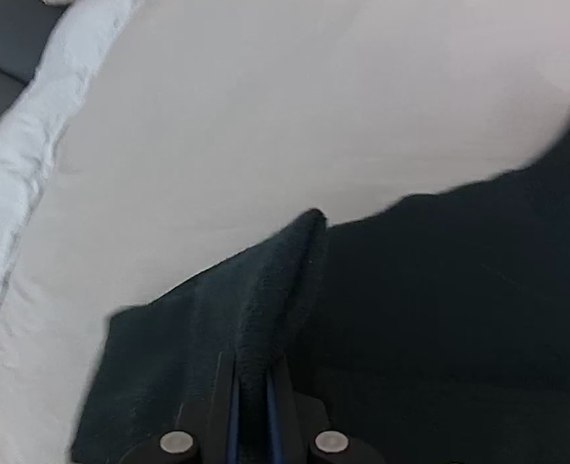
In the actual world, the point at (x=147, y=250) is how far from the point at (x=300, y=170)?

15.6 cm

Compute the norm of the vector from the point at (x=276, y=417) to the point at (x=17, y=261).

70.7 cm

Tell me the distance from the camera to the point at (x=147, y=250).

33.4 cm

Depth to the point at (x=480, y=94), please.

19.5 cm

Where along the depth axis is the point at (x=17, y=261), counting from the camera?

61.1 cm

Relative to the camera, is the point at (x=276, y=417) farther off than the point at (x=123, y=220)? True or false?

false

Which of the two, the point at (x=300, y=170) or the point at (x=134, y=204), is further from the camera?

the point at (x=134, y=204)

